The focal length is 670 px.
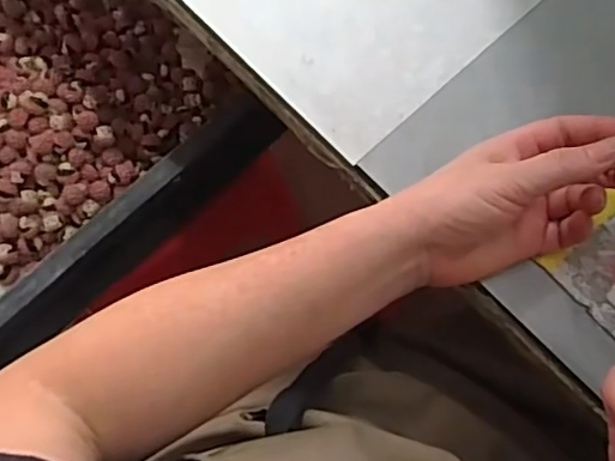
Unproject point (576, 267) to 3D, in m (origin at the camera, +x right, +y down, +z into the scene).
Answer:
(0.161, 0.022, 0.390)

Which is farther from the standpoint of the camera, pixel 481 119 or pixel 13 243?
pixel 13 243

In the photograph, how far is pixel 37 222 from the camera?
0.67 meters

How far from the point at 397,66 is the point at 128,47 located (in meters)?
0.40

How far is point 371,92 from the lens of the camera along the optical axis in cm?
42.8

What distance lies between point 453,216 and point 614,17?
0.23 m

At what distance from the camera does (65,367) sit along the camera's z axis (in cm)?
31.8

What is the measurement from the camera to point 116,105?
69.9 cm

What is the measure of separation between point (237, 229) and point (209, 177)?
64 millimetres

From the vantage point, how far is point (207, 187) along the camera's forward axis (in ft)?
2.35

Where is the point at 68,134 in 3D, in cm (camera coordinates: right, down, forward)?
(-23.2, -9.4, 67.8)

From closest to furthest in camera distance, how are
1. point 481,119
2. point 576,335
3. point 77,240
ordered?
point 576,335 < point 481,119 < point 77,240

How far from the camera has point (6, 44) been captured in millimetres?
724

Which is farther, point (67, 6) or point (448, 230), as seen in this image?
point (67, 6)

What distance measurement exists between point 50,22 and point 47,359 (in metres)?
0.54

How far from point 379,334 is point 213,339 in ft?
0.90

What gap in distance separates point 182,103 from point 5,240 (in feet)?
0.72

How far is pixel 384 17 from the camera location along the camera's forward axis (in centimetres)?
44.9

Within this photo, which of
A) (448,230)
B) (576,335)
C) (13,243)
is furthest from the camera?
(13,243)

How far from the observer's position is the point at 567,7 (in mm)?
450

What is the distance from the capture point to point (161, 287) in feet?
1.14

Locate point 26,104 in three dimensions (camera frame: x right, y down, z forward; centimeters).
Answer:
(-27.4, -12.4, 68.5)
